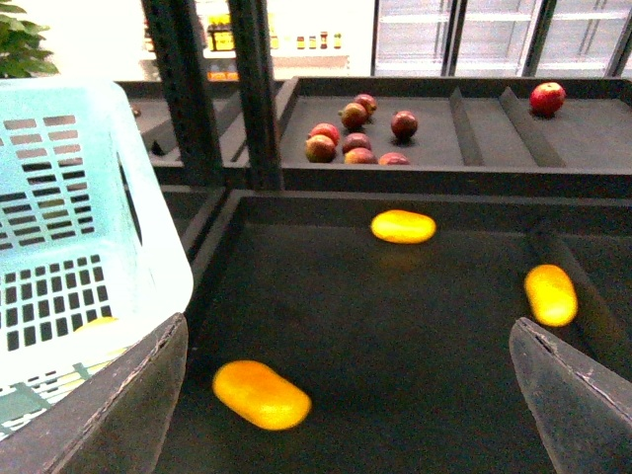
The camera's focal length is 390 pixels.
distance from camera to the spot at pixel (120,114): 0.340 meters
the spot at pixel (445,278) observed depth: 0.704 meters
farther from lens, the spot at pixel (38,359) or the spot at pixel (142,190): the spot at pixel (142,190)
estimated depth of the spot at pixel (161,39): 0.472 meters
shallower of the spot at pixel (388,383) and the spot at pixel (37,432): the spot at pixel (37,432)
